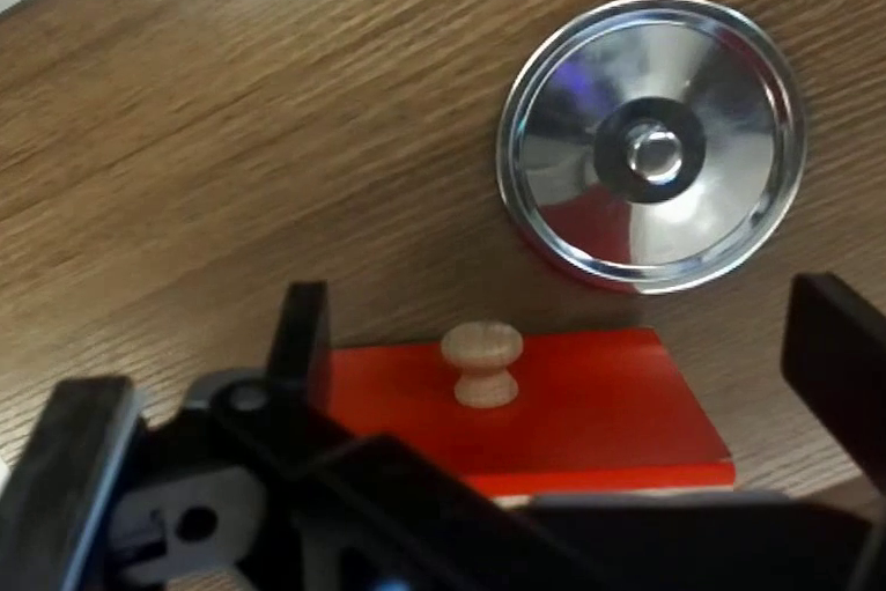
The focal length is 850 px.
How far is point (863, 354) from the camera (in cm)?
13.5
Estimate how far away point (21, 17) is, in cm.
27.8
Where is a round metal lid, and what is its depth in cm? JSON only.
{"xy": [652, 148], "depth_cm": 25.3}
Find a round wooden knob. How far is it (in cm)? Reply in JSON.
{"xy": [482, 342], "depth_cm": 24.7}
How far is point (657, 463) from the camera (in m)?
0.198
